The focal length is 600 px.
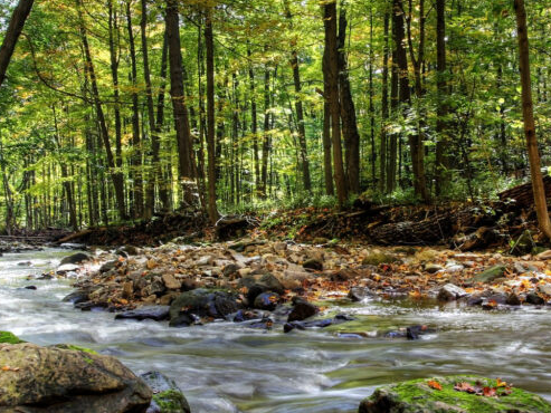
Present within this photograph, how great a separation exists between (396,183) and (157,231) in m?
9.83

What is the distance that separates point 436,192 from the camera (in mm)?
14062

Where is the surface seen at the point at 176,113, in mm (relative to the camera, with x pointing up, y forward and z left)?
(2877, 19114, 3022)

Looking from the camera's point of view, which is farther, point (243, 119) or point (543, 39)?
point (243, 119)

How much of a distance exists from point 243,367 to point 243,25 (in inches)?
306

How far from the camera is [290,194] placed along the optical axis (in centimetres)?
2628

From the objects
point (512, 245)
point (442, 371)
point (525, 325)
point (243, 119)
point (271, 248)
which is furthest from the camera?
point (243, 119)

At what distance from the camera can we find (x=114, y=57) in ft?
81.6

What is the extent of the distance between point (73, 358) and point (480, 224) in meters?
10.7

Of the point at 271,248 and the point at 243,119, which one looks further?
the point at 243,119

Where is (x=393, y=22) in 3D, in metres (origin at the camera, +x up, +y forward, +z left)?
(5.44, 17.74, -3.54)

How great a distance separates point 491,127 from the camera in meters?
18.0

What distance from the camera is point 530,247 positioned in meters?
10.6

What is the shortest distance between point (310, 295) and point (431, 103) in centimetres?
556

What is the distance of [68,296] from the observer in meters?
10.7

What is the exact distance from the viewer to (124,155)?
73.9 feet

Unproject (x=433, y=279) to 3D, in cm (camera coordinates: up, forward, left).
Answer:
(-122, 978, -263)

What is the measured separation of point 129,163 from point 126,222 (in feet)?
7.57

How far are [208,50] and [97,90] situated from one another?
561 inches

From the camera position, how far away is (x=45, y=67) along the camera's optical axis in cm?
1834

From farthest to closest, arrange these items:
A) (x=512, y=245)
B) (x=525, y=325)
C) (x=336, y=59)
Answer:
1. (x=336, y=59)
2. (x=512, y=245)
3. (x=525, y=325)

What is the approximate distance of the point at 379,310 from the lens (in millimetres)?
8607
